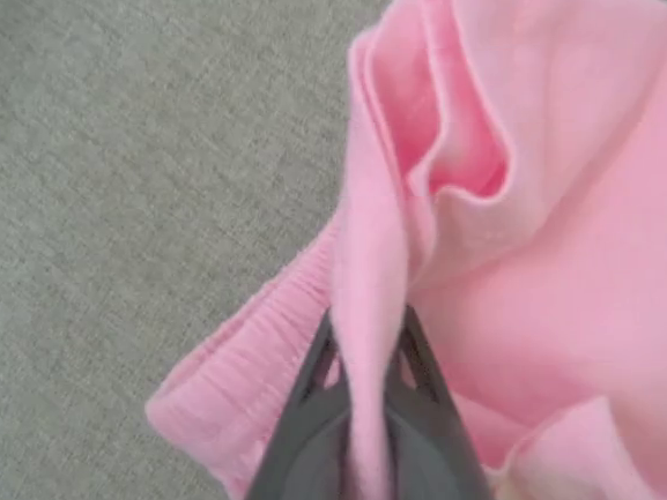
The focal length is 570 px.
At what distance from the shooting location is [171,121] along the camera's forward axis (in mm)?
161

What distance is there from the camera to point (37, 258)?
0.167 meters

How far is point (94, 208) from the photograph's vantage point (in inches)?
6.44

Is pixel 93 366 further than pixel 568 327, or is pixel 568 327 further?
pixel 93 366

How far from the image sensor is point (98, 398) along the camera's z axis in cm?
15.9

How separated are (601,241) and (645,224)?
0.034 ft

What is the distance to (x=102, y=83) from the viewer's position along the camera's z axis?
167mm

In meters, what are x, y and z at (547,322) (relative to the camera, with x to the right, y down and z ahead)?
(0.048, 0.017, 0.127)

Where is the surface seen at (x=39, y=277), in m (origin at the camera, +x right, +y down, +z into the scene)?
(-0.083, 0.008, 0.166)

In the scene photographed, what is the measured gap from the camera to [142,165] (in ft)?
0.529

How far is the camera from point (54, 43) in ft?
0.563

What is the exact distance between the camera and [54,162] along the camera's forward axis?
0.550 feet

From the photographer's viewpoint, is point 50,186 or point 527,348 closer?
point 527,348

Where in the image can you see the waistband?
(234, 381)

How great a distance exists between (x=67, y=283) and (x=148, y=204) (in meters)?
0.032

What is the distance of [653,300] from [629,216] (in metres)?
0.020

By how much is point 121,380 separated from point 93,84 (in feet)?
0.277
